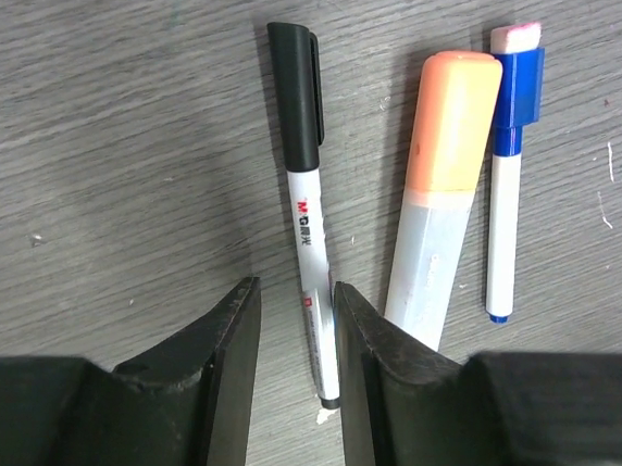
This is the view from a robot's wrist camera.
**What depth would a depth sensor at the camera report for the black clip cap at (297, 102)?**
12.4 centimeters.

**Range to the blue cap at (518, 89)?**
13.2 centimeters.

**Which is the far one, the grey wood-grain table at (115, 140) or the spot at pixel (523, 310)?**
The spot at pixel (523, 310).

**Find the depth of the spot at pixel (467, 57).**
12.2 centimeters.

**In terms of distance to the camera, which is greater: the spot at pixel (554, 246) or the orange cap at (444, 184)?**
The spot at pixel (554, 246).

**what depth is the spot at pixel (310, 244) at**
14.0 centimeters.

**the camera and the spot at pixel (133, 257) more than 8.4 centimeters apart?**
Yes.

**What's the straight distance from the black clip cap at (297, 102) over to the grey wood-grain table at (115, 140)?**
5.5 centimeters.

